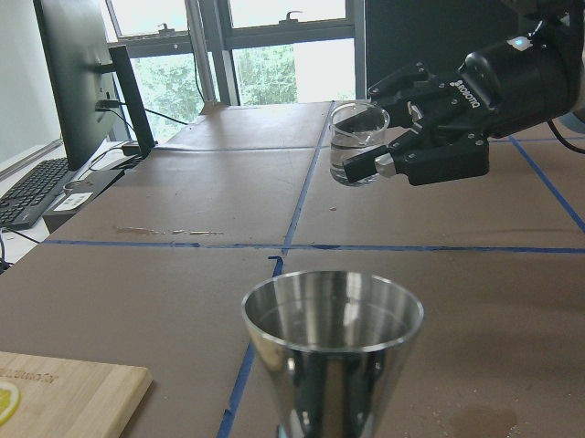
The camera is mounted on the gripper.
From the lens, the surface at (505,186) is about 69.5 cm away.
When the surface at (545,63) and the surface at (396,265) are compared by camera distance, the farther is the surface at (396,265).
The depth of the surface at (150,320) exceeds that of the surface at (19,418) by 12.5 cm.
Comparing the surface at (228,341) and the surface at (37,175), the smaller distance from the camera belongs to the surface at (228,341).
